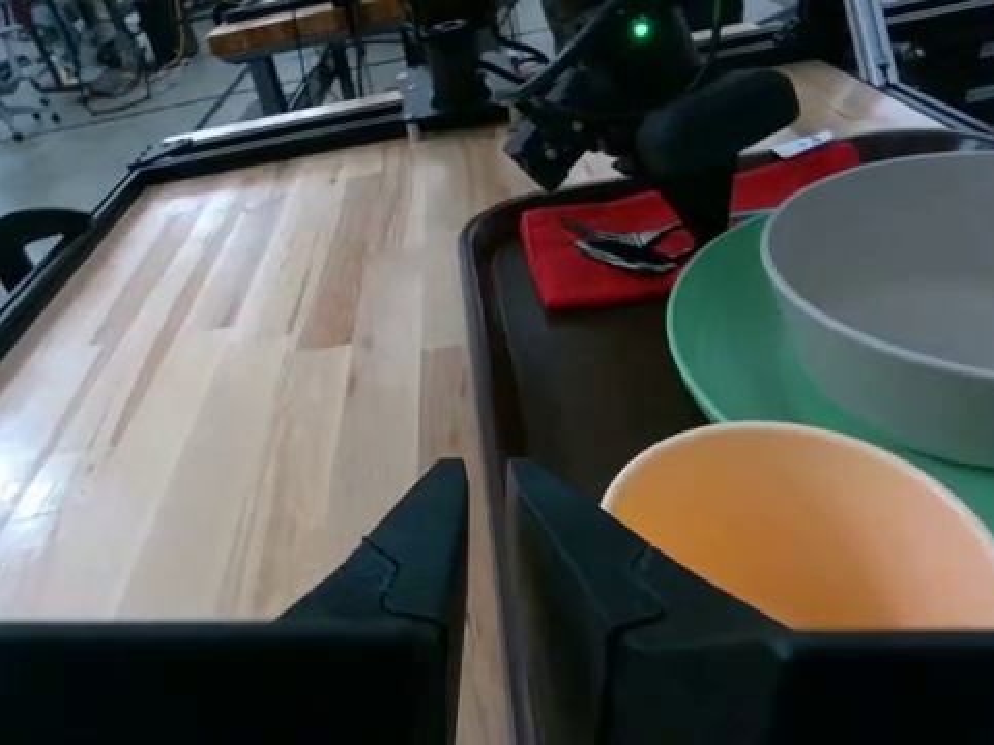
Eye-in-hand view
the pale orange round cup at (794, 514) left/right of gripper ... Right
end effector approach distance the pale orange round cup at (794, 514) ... 66 mm
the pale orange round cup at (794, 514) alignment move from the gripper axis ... Right 91 mm, down 44 mm
